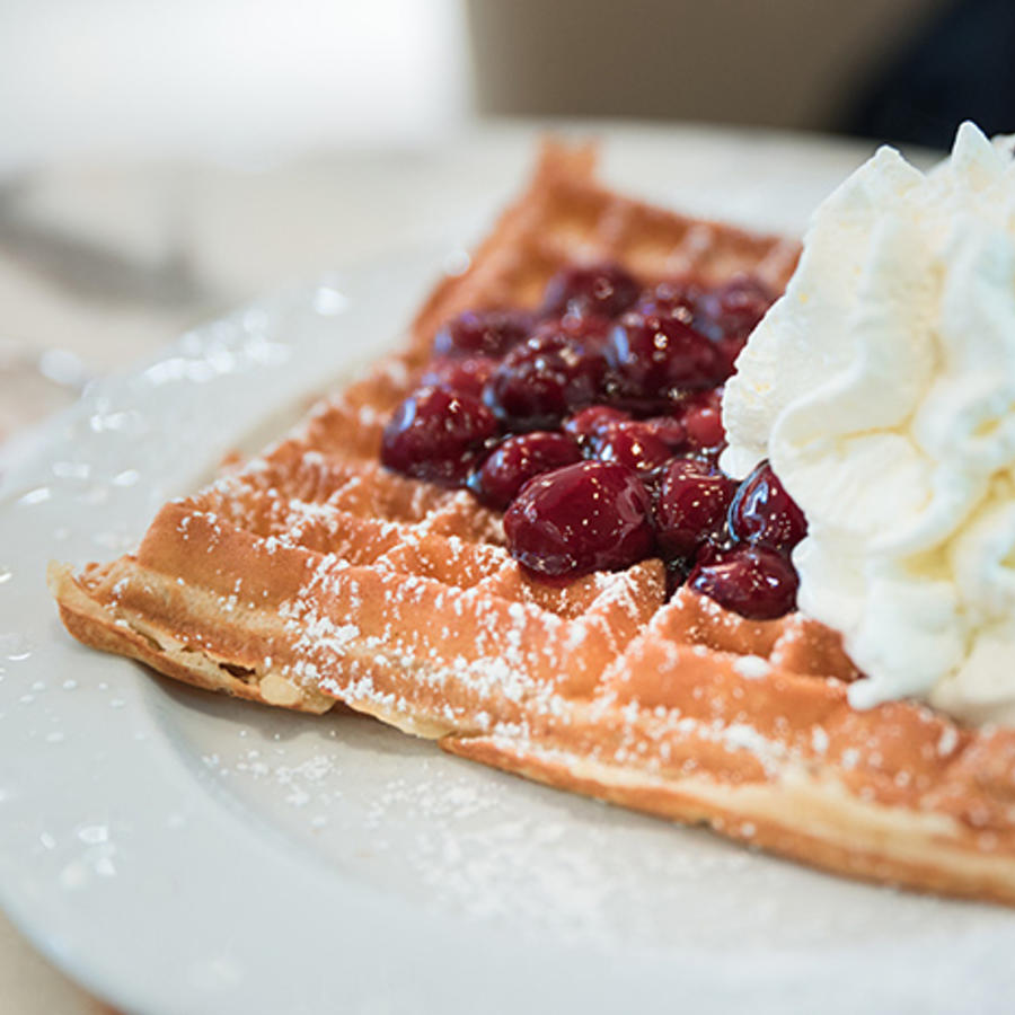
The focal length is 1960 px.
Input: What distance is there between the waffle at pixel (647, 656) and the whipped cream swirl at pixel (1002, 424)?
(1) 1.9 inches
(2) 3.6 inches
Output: 1
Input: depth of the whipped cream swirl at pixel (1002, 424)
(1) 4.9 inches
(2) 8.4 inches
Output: 2
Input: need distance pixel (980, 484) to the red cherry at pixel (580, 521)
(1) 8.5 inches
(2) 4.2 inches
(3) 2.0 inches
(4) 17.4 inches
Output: 3
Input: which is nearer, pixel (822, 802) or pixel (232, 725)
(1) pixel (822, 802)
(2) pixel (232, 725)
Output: 1
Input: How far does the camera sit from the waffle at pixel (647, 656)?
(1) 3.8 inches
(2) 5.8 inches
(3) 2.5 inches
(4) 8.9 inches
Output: 4
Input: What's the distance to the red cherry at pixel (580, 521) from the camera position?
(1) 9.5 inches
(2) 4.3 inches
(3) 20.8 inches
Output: 1
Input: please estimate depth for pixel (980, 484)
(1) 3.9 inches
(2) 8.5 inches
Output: 2
